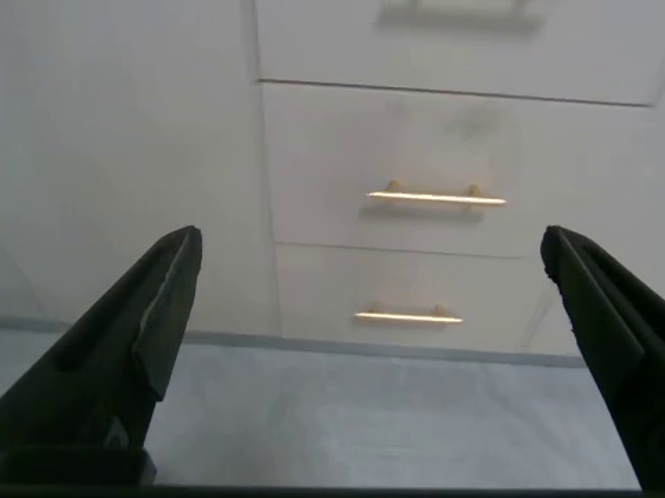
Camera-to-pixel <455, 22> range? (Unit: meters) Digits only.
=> 0.420
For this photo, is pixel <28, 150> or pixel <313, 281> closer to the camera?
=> pixel <28, 150>
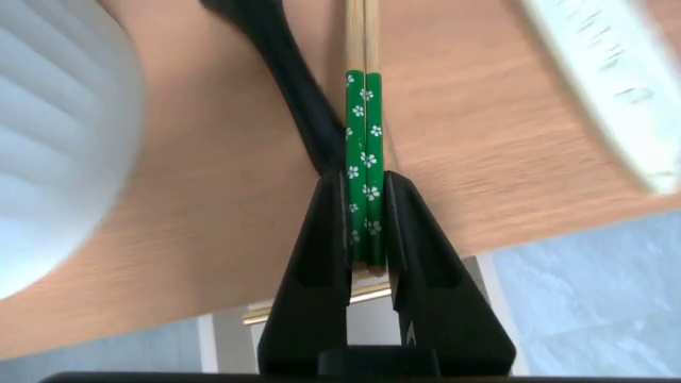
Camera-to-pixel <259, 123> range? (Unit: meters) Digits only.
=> 0.177
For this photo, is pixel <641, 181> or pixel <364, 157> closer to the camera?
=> pixel <364, 157>
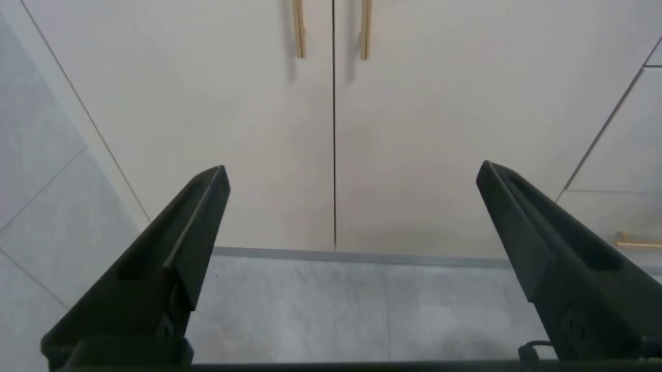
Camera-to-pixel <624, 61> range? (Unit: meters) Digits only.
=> 0.415
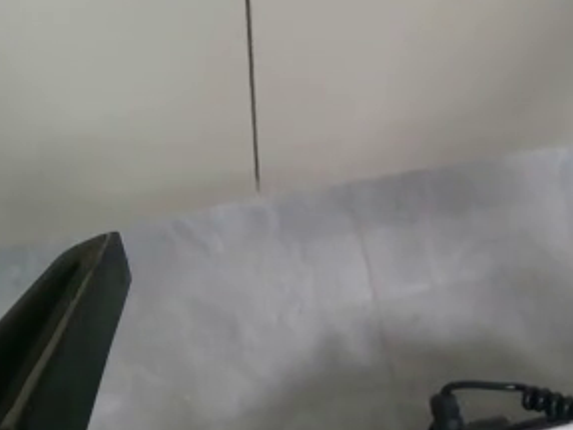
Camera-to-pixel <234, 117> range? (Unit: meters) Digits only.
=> 0.460
